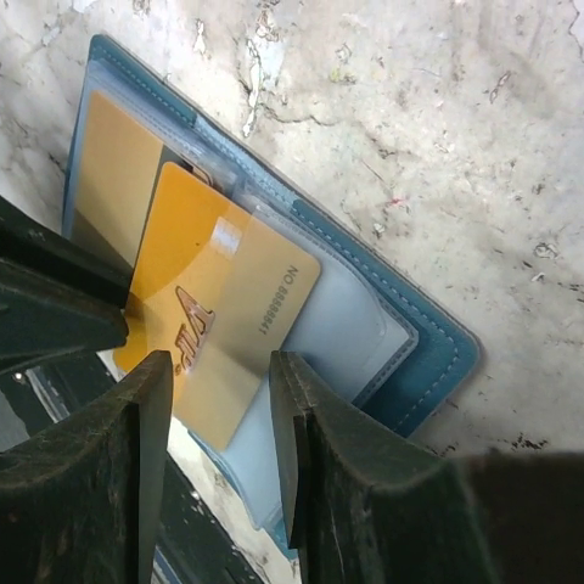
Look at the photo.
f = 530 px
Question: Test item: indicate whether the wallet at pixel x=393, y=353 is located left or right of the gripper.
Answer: Right.

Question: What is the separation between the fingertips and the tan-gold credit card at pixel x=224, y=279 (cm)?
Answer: Approx. 2.3 cm.

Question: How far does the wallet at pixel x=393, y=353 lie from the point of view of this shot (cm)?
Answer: Approx. 12.7 cm.

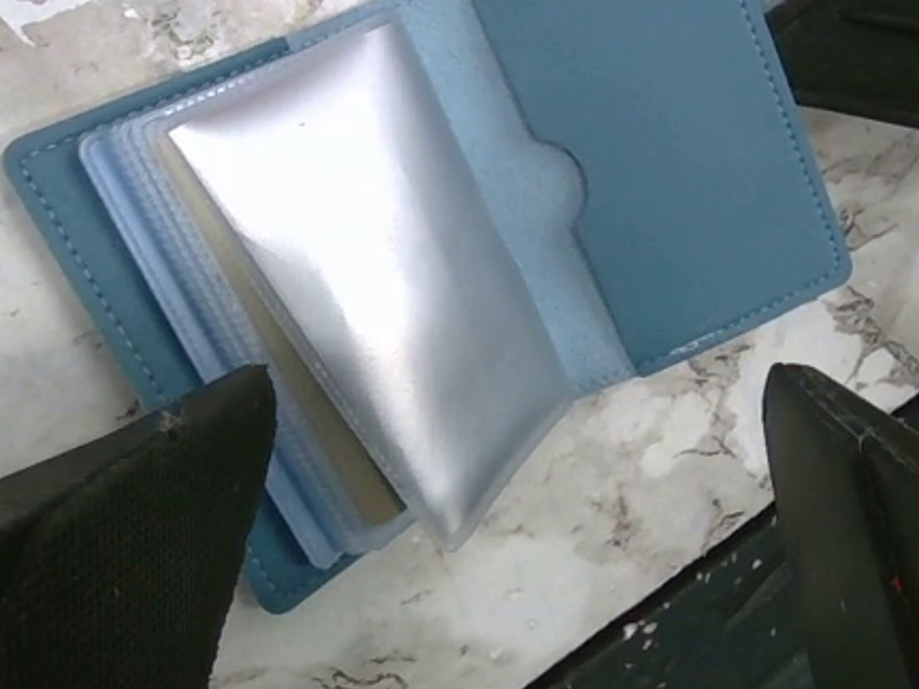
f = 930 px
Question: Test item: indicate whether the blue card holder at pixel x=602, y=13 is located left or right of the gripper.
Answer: Right.

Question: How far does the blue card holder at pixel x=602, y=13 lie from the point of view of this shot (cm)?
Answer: Approx. 19.9 cm.

